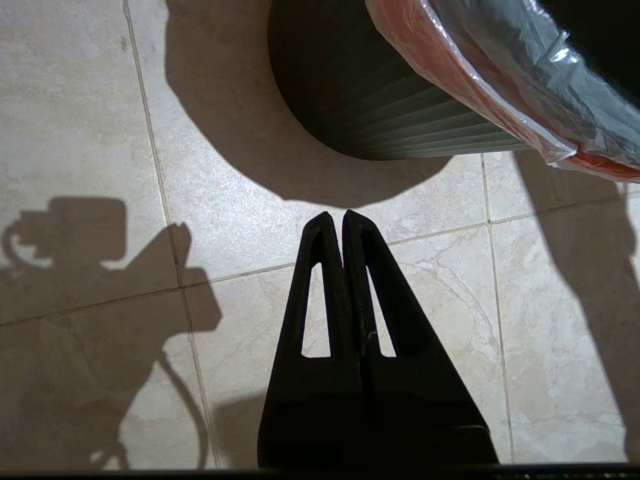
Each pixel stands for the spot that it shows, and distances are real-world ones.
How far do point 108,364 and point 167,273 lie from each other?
8.5 centimetres

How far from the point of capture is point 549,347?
0.48 m

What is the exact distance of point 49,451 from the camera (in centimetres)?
32.4

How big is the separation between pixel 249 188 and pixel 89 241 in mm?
132

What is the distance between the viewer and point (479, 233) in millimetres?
440

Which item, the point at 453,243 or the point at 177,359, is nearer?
the point at 177,359

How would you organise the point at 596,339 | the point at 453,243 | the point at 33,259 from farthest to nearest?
the point at 596,339 → the point at 453,243 → the point at 33,259

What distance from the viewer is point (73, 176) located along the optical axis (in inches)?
12.46

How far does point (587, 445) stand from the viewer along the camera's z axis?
51.2 cm

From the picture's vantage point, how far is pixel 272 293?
375 millimetres

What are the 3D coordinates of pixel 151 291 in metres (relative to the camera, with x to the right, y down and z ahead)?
(-0.137, 0.041, 0.341)

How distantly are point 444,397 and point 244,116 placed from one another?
322 millimetres

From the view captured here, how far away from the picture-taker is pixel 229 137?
13.89 inches

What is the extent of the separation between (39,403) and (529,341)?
18.29 inches

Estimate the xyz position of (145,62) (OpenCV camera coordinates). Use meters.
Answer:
(-0.136, -0.137, 0.328)

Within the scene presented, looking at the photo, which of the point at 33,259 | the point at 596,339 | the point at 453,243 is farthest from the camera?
the point at 596,339

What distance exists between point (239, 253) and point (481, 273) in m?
0.25

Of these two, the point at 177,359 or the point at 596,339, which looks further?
the point at 596,339

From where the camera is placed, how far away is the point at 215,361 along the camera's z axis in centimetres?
36.2

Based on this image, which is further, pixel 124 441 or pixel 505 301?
pixel 505 301

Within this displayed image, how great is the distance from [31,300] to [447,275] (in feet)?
1.18

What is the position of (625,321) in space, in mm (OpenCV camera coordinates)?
(353, 95, 517)

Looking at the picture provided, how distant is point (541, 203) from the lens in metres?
0.46
